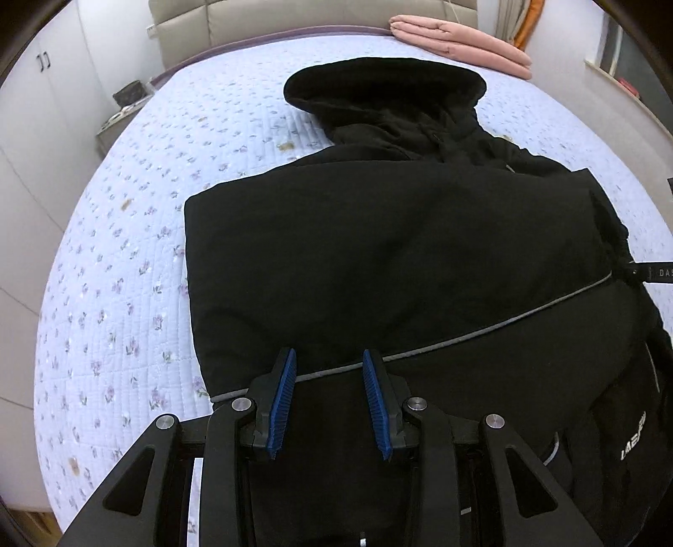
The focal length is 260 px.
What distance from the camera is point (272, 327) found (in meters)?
0.125

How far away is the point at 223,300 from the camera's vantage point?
12.7 centimetres

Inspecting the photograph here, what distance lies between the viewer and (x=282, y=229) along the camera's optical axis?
0.473 feet

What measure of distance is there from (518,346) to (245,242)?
17.2 cm

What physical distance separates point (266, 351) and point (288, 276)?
0.039 meters

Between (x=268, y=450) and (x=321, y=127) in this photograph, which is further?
(x=321, y=127)

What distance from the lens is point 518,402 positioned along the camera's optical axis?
0.352 ft

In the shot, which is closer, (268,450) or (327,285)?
(268,450)

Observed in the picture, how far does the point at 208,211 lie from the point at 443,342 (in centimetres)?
16.3

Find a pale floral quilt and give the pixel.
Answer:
[126,273]

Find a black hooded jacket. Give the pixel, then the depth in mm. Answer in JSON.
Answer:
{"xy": [392, 253], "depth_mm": 141}

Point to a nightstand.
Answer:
(121, 114)

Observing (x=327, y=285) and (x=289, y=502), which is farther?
(x=327, y=285)

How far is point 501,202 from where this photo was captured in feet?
0.515

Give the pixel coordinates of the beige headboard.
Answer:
[253,17]

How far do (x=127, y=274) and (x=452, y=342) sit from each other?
24.5 centimetres

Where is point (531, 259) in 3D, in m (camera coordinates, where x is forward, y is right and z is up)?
(0.142, 0.139, 0.018)

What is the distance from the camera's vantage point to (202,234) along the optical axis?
145 mm

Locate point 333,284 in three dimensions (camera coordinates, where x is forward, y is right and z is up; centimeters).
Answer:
(13.4, 0.1, 0.1)

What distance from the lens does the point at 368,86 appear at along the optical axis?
261mm

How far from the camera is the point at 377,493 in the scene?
87mm
